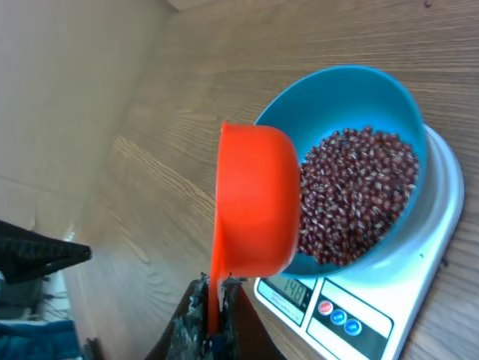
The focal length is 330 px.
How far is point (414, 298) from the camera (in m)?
0.24
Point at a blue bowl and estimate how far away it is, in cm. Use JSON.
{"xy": [351, 96], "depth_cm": 27.1}
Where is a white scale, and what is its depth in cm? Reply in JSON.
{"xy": [349, 310], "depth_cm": 27.1}
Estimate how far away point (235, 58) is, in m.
0.58
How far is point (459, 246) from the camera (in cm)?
24.5
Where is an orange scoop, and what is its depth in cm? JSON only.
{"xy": [256, 229], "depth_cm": 10.2}
